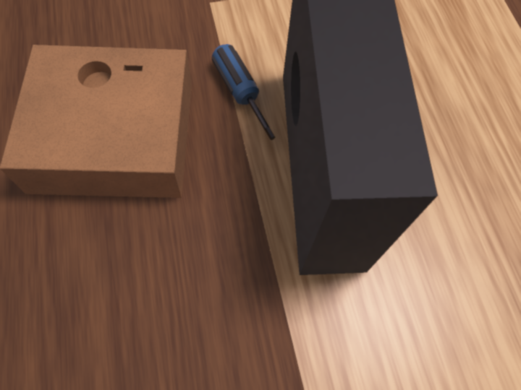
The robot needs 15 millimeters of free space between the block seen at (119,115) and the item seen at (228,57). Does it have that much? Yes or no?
Yes

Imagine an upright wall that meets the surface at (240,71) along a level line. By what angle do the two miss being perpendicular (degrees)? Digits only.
8

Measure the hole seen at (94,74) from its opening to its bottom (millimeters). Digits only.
13

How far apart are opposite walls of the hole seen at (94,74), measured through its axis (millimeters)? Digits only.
24

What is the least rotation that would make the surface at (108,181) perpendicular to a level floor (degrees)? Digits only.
0

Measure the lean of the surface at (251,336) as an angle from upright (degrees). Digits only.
90

